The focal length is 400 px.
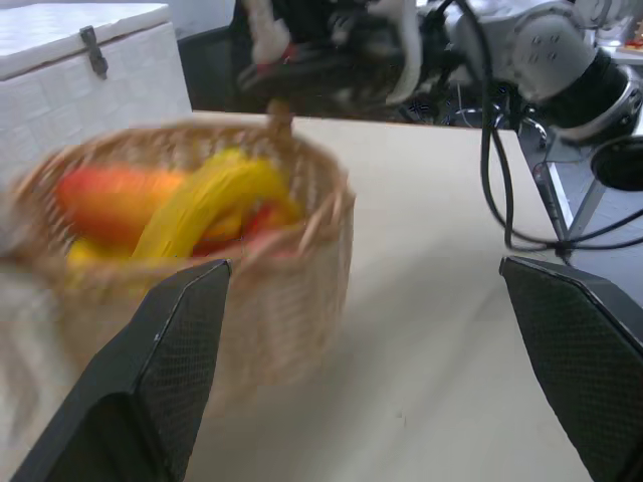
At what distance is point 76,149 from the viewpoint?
0.271 m

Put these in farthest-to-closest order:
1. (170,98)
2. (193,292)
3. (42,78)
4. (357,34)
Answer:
(170,98) → (42,78) → (357,34) → (193,292)

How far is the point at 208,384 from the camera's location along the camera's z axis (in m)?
0.083

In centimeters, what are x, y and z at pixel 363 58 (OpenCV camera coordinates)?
(2.5, -11.0, 23.5)

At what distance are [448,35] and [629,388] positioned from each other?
0.919ft

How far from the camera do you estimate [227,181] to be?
23.1cm

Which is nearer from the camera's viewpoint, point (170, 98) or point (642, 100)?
point (642, 100)

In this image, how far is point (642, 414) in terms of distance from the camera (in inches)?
2.28

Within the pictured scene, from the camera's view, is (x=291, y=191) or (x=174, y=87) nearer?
(x=291, y=191)

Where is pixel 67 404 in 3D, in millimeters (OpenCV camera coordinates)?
(-35, 23, 54)

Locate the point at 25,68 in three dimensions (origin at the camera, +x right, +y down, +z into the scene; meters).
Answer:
(-0.312, -0.183, 0.412)

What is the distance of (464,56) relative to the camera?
0.286m

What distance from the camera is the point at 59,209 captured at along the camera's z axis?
25.2 cm

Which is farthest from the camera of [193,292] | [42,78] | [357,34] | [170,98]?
[170,98]

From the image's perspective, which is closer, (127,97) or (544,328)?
(544,328)

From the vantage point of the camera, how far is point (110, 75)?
49.9 centimetres

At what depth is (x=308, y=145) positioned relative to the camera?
0.941 feet

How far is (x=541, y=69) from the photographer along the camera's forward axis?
0.287 m

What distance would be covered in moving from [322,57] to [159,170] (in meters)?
0.144

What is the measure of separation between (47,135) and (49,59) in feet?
0.270

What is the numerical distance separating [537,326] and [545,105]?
28.6 cm

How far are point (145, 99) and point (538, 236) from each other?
545 millimetres
